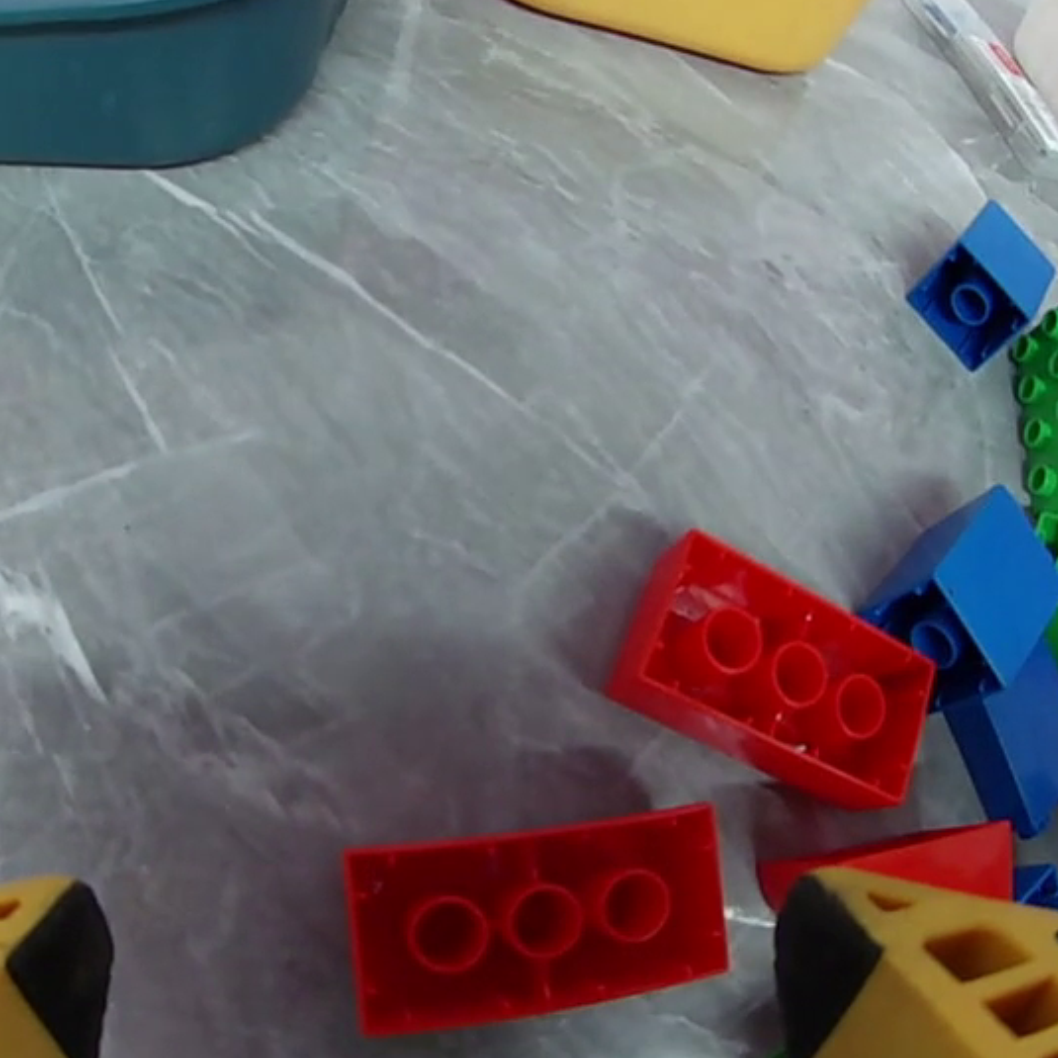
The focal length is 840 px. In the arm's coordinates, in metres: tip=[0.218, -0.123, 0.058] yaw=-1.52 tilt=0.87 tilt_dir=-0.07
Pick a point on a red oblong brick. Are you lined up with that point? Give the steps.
Red oblong brick: pixel (534, 918)
Spot straight below the gripper: (429, 902)
Gap right in the image ≈ 0.018 m
Gap up in the image ≈ -0.004 m
Image right, in the arm's axes = (cos(yaw), sin(yaw)) = (cos(-1.52), sin(-1.52)) = (0.051, -0.999)
Image up, in the arm's axes = (-sin(yaw), cos(yaw)) = (0.999, 0.051)
Move = gap right × image right + gap up × image up = 0.018 × (0.051, -0.999) + (-0.004) × (0.999, 0.051) = (-0.003, -0.018) m
New position = tip + move = (0.218, -0.123) + (-0.003, -0.018) = (0.215, -0.141) m
Distance to move = √((-0.003)² + (-0.018)²) = 0.018 m
Lined up (within 0.02 m)? 0.018 < 0.02, so yes
